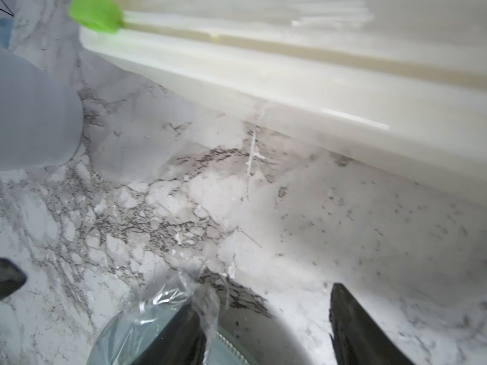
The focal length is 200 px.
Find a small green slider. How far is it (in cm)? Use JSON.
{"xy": [97, 14], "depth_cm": 7.8}
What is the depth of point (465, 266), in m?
0.10
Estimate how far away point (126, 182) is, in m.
0.20
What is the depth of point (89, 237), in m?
0.22
